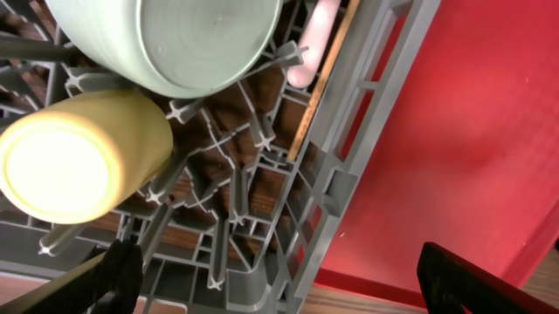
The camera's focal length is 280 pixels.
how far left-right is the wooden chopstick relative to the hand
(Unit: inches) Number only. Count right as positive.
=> 1.4
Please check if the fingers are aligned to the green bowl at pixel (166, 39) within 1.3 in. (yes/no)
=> No.
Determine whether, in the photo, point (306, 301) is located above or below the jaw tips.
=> Below.
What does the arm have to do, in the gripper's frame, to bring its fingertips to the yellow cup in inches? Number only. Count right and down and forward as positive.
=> -3.7, -0.6, 1.8
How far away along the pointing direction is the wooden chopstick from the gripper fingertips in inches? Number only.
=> 6.3
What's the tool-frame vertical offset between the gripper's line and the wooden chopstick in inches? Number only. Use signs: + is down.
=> -0.9
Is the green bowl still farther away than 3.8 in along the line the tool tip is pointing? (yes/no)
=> No.
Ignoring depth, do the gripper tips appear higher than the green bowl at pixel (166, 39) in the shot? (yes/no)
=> No.
